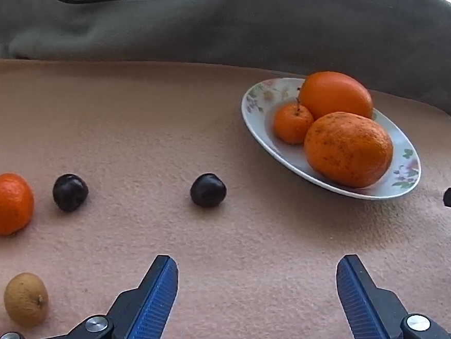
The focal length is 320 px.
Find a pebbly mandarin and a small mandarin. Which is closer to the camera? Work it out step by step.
Pebbly mandarin: at (5, 203), depth ≈ 14.6 cm
Small mandarin: at (293, 123), depth ≈ 27.6 cm
Compare the depths: 14.6 < 27.6
Answer: pebbly mandarin
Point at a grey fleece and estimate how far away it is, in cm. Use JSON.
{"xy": [212, 5], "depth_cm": 28.7}
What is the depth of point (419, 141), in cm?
38.2
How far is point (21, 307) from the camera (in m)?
0.11
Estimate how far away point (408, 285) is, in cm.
20.3
